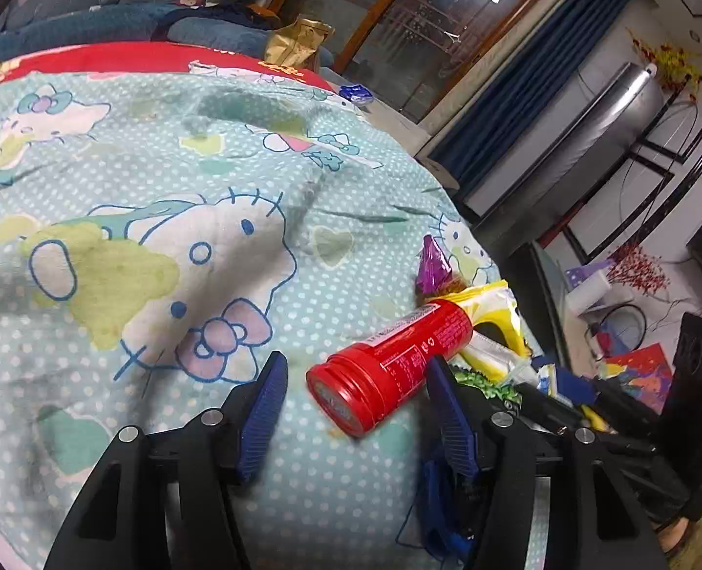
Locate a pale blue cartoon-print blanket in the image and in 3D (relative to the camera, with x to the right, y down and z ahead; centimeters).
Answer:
[164,239], at (-6.0, -1.5, 8.2)

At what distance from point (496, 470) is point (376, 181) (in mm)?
185

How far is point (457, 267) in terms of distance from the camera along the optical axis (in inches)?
9.29

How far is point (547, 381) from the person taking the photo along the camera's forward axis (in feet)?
0.537

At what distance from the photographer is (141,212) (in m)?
0.084

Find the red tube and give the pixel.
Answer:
[394,356]

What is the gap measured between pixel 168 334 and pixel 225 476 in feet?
0.155

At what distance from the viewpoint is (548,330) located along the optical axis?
2.612ft

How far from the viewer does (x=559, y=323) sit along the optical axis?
0.770 m

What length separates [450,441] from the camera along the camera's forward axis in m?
0.082

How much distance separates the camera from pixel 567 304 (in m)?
0.926

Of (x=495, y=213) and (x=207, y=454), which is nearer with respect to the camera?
(x=207, y=454)

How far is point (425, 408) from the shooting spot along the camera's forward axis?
138 millimetres

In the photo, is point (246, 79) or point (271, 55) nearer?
point (246, 79)

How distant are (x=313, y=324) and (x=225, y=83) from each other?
18.8 cm

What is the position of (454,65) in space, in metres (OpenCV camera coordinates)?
(0.744, -1.609, 1.670)

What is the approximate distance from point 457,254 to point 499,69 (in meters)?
1.883

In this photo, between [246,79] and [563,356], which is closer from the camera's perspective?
[246,79]

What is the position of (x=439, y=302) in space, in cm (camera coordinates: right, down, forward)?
(5.0, 1.0, 16.3)
